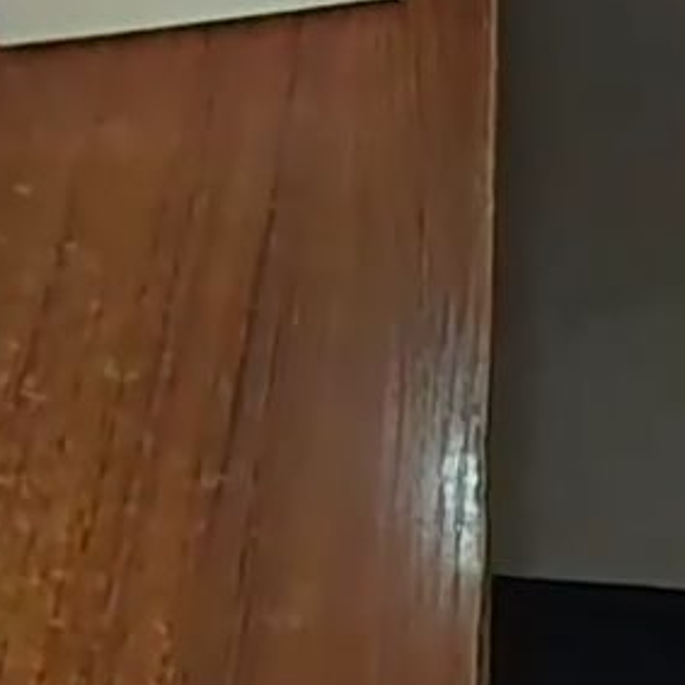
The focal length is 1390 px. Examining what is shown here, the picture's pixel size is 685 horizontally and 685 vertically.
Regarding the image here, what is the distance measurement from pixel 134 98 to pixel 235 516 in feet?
0.534

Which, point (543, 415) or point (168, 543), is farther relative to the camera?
point (543, 415)

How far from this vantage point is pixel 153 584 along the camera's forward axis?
1.062ft

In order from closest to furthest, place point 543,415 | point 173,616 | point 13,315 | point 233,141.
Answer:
1. point 173,616
2. point 13,315
3. point 233,141
4. point 543,415

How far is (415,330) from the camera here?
0.367 m

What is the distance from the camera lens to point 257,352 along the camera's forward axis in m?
0.367

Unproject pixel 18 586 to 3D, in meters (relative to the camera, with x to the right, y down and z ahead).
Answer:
(-0.075, 0.056, 0.326)

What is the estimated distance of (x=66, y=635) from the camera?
0.317m

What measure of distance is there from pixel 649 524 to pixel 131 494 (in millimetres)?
1020

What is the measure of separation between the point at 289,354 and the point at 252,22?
0.143 meters

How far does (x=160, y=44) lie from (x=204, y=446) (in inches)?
6.51

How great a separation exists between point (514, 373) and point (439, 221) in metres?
0.835

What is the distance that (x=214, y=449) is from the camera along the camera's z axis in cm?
34.7

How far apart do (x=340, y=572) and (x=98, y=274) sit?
0.389 feet

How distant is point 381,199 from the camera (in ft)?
1.329

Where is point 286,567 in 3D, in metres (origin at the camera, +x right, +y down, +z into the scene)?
(-0.013, 0.052, 0.323)

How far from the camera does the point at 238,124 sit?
1.402 ft

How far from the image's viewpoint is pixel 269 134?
0.422 m

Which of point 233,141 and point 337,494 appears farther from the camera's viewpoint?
point 233,141

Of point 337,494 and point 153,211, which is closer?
point 337,494

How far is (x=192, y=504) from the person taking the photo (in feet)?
1.108

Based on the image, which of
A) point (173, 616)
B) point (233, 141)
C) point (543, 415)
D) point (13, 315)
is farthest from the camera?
point (543, 415)

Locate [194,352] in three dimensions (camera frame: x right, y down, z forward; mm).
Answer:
(-39, 2, 368)
